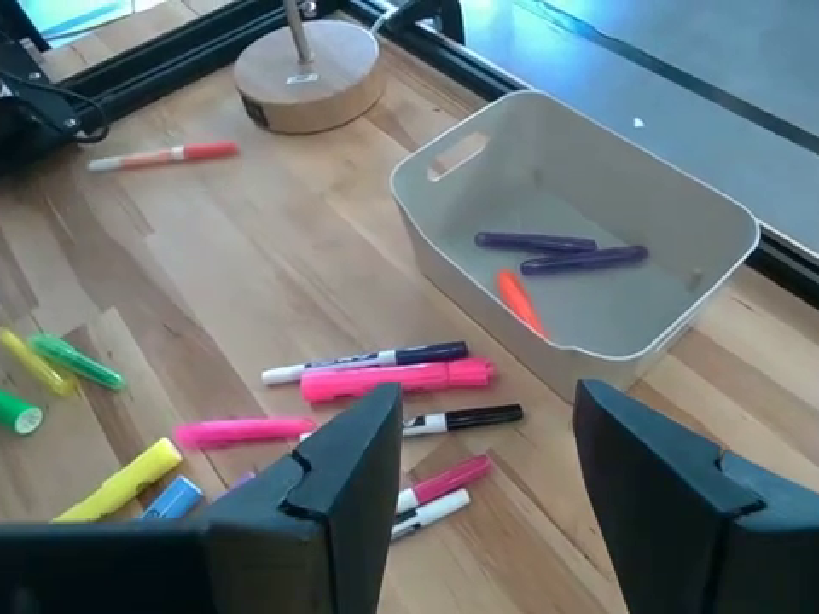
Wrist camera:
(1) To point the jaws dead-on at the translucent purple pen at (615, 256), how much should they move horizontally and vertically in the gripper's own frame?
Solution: right: 11.1 cm; down: 4.7 cm
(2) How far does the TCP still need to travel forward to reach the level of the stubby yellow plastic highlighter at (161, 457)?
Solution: 18.1 cm
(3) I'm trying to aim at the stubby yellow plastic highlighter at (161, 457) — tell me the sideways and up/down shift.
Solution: left: 18.0 cm; down: 14.4 cm
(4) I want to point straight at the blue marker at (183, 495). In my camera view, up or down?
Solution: down
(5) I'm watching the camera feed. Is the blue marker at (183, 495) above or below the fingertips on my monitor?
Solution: below
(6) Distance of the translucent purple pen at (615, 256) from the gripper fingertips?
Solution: 30.9 cm
